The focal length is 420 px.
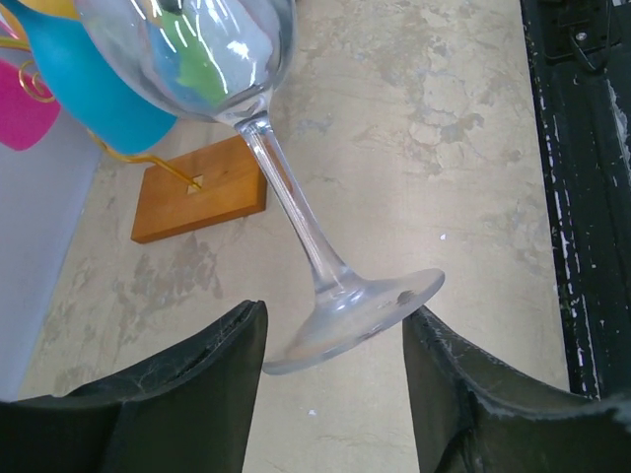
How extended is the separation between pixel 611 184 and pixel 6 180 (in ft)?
2.608

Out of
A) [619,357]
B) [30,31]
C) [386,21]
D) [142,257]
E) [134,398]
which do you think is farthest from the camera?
[142,257]

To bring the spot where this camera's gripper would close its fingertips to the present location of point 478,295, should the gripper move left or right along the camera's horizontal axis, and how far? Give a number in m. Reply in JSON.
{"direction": "right", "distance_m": 0.141}

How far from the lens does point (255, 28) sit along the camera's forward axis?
0.138m

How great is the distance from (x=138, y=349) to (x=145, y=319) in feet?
0.123

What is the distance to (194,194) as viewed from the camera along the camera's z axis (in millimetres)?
584

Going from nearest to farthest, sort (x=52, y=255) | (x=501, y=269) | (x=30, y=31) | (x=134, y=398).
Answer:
1. (x=134, y=398)
2. (x=30, y=31)
3. (x=501, y=269)
4. (x=52, y=255)

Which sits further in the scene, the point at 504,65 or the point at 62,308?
the point at 62,308

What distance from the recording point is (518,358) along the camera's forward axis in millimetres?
334

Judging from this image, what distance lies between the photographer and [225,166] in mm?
577

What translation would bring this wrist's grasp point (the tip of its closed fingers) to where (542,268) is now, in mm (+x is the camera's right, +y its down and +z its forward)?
(192, 1, 203)

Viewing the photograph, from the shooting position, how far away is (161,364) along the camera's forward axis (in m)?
0.093

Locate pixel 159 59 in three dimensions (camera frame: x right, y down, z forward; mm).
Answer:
(-48, -55, 136)

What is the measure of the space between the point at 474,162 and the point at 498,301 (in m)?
0.148

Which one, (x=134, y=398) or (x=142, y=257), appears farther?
(x=142, y=257)

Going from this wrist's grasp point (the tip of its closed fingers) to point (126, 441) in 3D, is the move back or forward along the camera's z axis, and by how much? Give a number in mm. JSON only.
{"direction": "back", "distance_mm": 90}

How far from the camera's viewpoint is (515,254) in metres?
0.367

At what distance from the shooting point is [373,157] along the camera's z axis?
1.606 ft

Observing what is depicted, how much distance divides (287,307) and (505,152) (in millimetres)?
280

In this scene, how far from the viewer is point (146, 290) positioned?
1.919ft

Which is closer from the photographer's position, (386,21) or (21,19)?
(21,19)

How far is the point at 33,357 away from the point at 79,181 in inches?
11.82

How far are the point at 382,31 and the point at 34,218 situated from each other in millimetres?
603

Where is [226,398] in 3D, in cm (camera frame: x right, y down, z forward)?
(-2.1, 3.8, 10.0)

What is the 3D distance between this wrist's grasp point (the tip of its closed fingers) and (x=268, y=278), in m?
0.350

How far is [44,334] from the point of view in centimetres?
65.3

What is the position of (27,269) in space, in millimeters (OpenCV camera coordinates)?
(-439, 51, 686)
